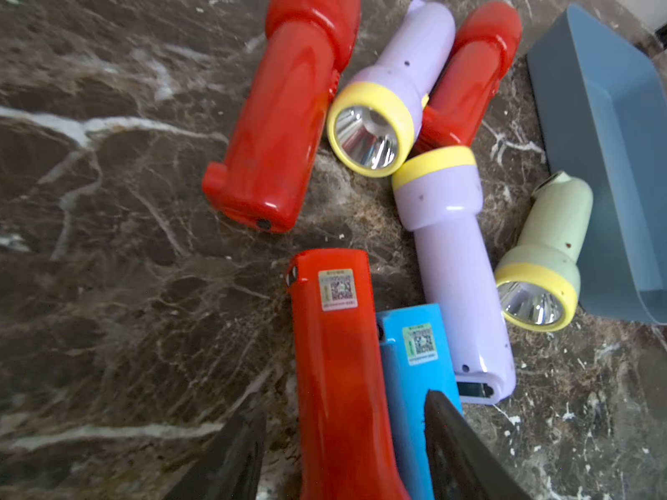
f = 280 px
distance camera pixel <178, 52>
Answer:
14.0 centimetres.
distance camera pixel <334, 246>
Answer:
15.2 centimetres.
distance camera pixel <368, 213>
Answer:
16.5 centimetres.
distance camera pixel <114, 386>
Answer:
10.6 centimetres.
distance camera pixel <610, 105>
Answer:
33.1 centimetres.
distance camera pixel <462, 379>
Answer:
13.8 centimetres.
